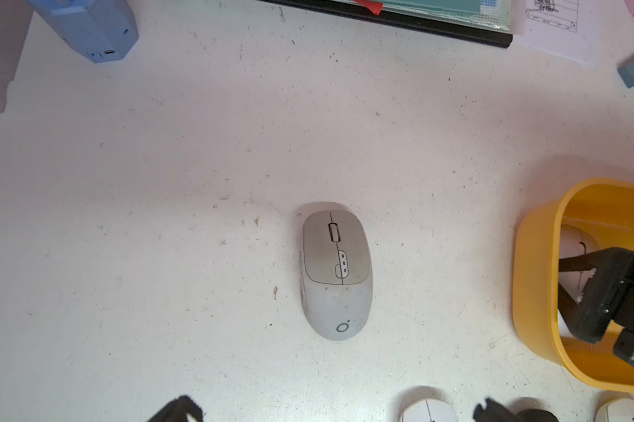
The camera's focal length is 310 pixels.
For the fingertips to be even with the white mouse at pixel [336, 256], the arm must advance 165 millimeters.
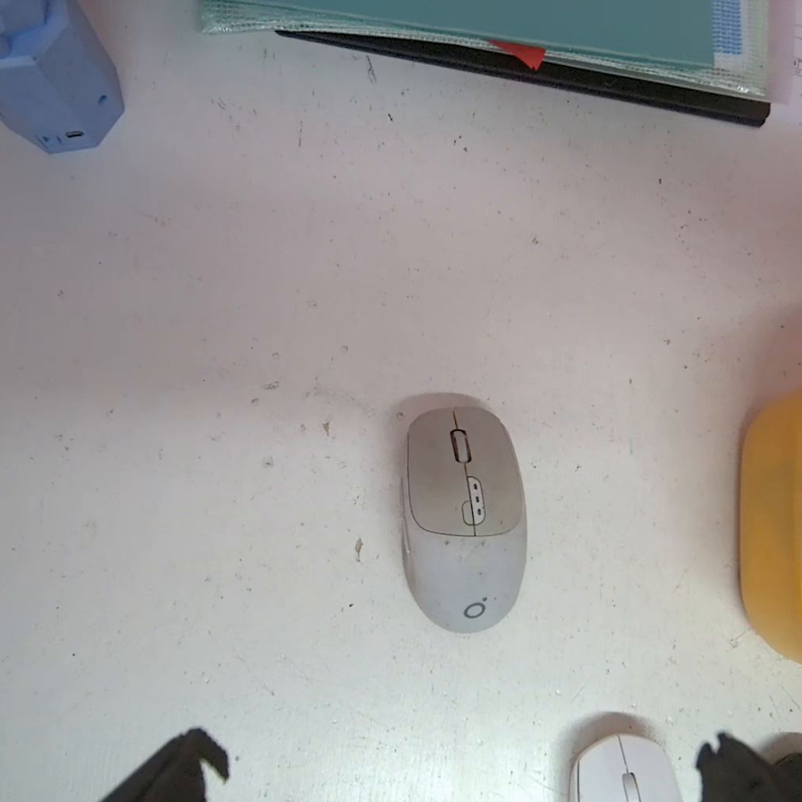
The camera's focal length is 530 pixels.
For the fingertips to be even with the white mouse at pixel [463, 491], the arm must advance 163 millimeters.
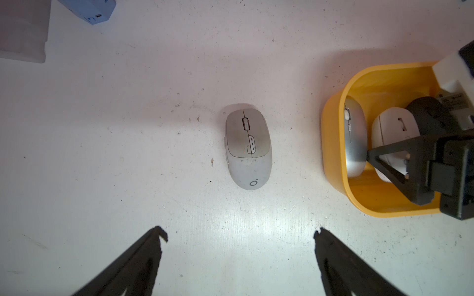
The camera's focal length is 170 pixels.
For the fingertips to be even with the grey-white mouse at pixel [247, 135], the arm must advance 139 millimeters.
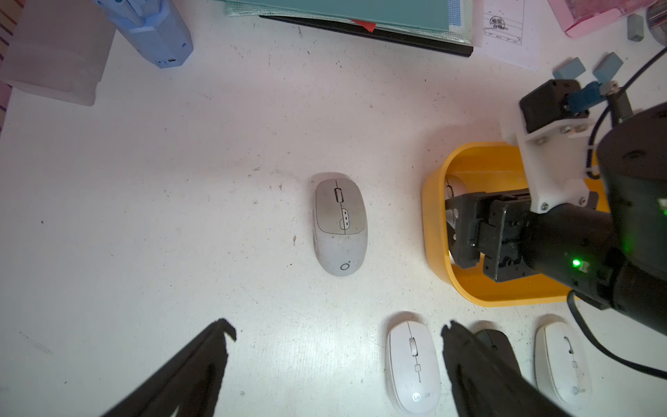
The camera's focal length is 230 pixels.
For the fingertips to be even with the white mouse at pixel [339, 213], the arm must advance 166 millimeters.
